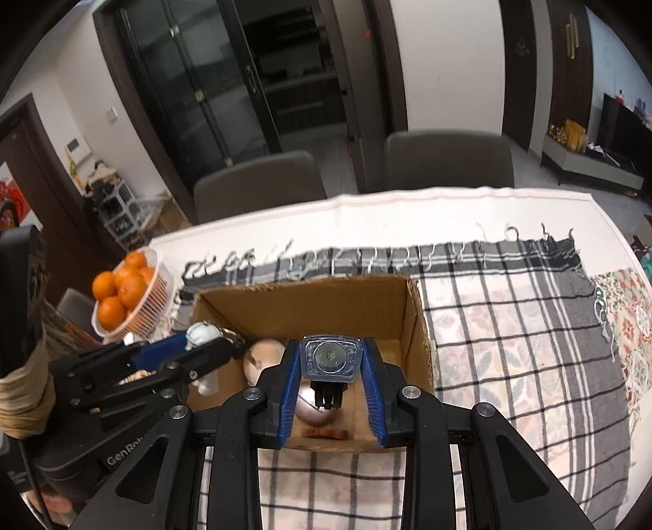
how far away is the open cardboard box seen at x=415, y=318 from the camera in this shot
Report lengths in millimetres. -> 207 mm.
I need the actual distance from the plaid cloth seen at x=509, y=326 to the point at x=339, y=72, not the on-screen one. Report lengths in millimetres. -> 1461 mm.
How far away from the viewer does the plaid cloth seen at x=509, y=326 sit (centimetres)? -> 30.2 cm.
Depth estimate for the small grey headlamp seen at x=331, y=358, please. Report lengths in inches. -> 4.4 in.
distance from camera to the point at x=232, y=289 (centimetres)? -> 24.8 cm.
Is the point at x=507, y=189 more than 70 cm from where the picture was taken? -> No.
